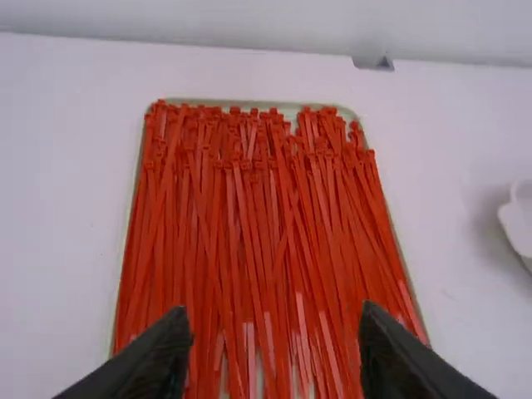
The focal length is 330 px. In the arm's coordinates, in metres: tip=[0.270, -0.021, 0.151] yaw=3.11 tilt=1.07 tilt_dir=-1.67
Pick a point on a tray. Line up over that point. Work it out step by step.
Tray: pixel (342, 110)
Where the gripper would land: (246, 386)
Gap right in the picture ≈ 0.112 m
Gap up in the picture ≈ 0.315 m
Picture right, in the arm's axes = (cos(yaw), sin(yaw)) = (cos(3.11), sin(3.11)) = (-1.000, 0.032)
Picture up, in the arm's axes = (-sin(yaw), cos(yaw)) = (-0.032, -1.000)
Move = gap right · picture right + gap up · picture up = 0.112 · (-1.000, 0.032) + 0.315 · (-0.032, -1.000) = (-0.122, -0.311) m
Goal = tip + move = (0.270, -0.021) + (-0.122, -0.311) = (0.148, -0.332) m
Distance to move = √((-0.122)² + (-0.311)²) = 0.334 m
Already lined up (within 0.02 m)? 0.334 ≥ 0.02, so no
